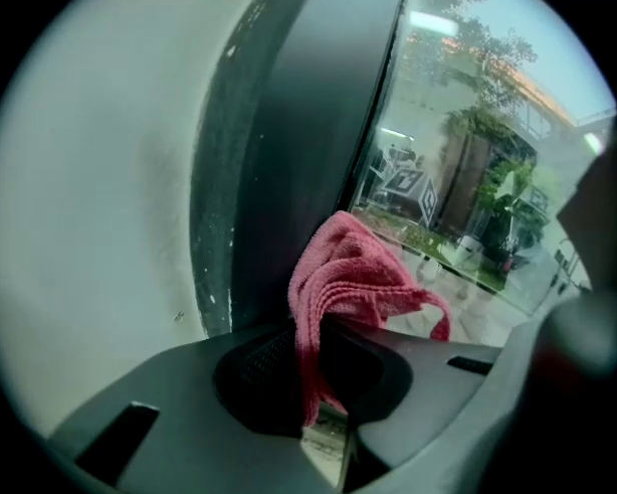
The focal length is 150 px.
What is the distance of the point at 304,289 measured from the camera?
3.64 inches

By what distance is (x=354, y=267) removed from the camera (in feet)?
0.321

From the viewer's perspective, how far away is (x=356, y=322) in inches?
3.25

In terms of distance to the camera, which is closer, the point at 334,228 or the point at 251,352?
the point at 251,352

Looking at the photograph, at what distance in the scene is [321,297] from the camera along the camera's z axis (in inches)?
3.62

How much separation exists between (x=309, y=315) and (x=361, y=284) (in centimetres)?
4.1

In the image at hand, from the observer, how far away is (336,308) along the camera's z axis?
0.314 feet

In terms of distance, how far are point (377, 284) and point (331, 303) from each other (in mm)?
35

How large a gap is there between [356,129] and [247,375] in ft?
0.525

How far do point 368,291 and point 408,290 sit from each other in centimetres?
3.0

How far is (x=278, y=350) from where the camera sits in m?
0.070

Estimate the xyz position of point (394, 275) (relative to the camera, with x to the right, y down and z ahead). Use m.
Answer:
(0.060, 0.020, 0.098)

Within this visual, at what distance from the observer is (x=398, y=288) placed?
9.6 cm

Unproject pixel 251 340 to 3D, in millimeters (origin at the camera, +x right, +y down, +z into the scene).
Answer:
(-26, 43, 61)

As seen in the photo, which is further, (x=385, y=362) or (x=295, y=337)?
(x=295, y=337)

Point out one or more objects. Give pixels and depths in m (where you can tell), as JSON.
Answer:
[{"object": "cloth", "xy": [355, 275], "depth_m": 0.098}, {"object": "glass", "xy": [474, 150]}]

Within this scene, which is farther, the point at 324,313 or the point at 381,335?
the point at 324,313

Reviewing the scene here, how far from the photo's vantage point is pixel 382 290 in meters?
0.098
